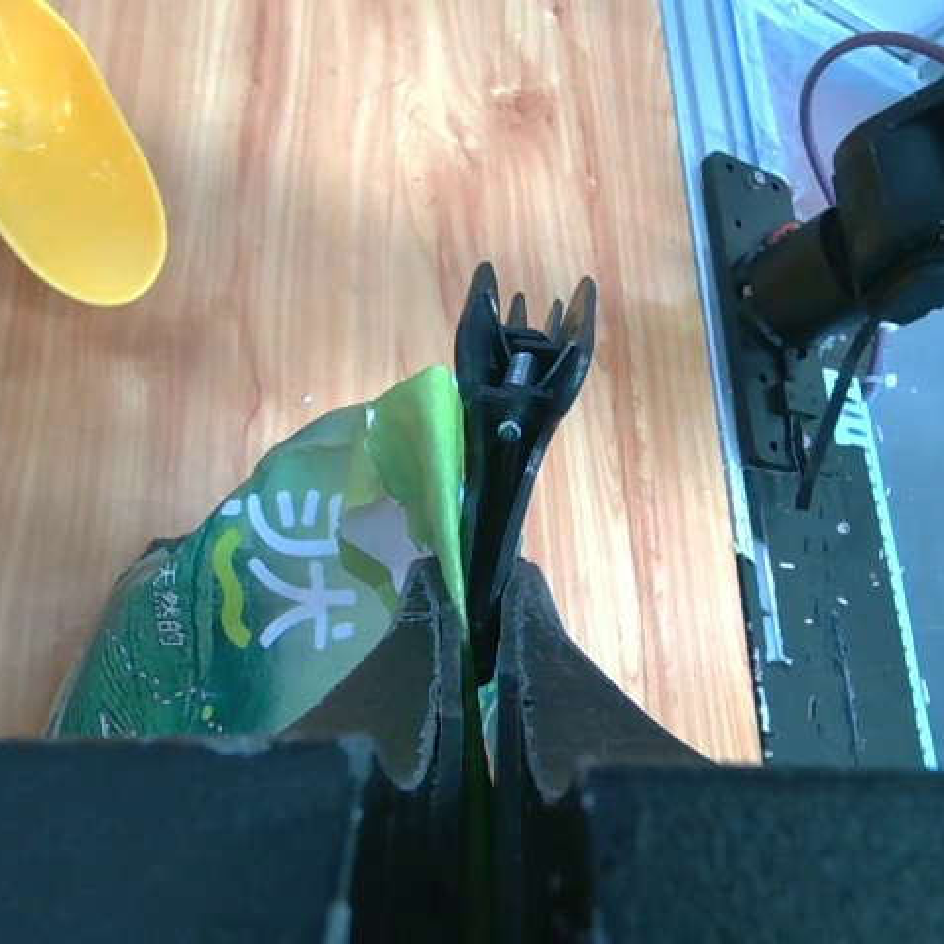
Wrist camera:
Measured from the fingertips, the yellow scoop at (12, 113) is 25.8 cm away.
Measured from the fingertips, the black clip at (524, 364) is 3.9 cm away.
